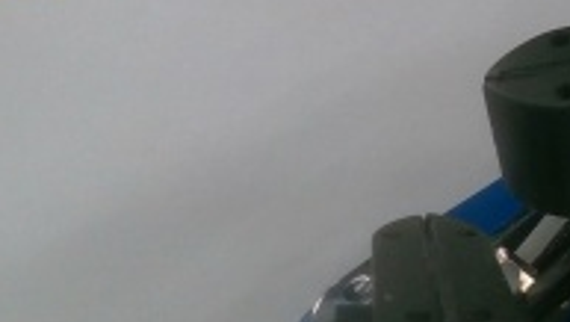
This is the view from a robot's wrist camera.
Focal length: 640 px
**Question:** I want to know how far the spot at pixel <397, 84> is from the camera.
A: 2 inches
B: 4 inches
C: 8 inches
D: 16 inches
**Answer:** C

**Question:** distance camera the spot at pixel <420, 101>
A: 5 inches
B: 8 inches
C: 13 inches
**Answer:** B

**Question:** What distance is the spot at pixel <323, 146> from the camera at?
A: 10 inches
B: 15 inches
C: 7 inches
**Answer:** C

